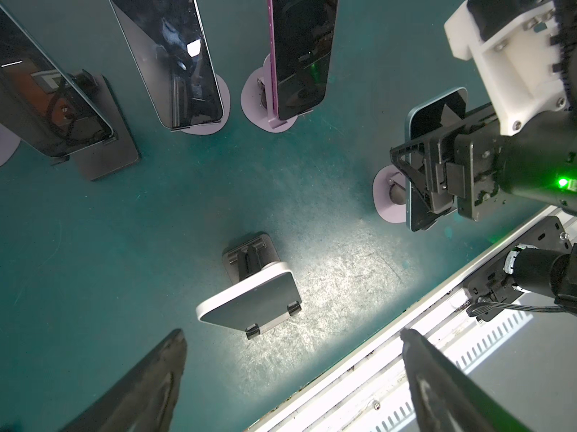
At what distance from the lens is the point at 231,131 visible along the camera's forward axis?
0.332 meters

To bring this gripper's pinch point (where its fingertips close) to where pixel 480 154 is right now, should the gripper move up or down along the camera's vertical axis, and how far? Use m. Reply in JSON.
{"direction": "up", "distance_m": 0.087}

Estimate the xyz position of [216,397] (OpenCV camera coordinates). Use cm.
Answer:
(-9.6, 22.8, 33.7)

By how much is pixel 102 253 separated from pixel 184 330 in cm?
13.8

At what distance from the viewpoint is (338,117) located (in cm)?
35.0

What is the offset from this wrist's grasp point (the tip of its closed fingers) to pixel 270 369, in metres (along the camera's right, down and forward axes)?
(-0.025, 0.152, 0.250)

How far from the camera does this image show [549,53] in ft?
0.452

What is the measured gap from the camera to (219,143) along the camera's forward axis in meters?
0.330

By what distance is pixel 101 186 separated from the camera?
0.313 m

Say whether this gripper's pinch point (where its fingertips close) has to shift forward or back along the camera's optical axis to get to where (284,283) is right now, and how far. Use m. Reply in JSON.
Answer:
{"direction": "forward", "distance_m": 0.099}

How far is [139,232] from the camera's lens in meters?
0.320

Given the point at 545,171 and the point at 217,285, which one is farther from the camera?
the point at 217,285

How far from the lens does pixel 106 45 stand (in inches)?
12.17

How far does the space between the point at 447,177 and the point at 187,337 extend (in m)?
0.345

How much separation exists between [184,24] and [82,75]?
0.160m

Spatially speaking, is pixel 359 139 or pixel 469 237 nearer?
pixel 359 139

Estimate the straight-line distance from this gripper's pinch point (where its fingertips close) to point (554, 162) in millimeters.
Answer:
180

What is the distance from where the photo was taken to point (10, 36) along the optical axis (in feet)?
0.588

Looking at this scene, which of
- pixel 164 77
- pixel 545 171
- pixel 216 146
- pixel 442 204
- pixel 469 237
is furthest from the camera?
pixel 469 237

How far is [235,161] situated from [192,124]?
7.4 cm

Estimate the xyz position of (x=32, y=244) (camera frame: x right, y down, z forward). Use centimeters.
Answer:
(-31.3, 3.2, 30.5)

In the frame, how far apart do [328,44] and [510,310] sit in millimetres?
465

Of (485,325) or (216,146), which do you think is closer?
(216,146)

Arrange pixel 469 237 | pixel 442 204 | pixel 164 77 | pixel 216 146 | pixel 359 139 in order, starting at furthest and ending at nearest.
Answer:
pixel 469 237, pixel 359 139, pixel 216 146, pixel 164 77, pixel 442 204

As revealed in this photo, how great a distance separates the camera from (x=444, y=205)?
8.15 inches

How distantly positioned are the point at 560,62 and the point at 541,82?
0.039ft

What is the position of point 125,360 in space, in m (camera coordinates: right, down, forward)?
(-0.209, 0.173, 0.322)
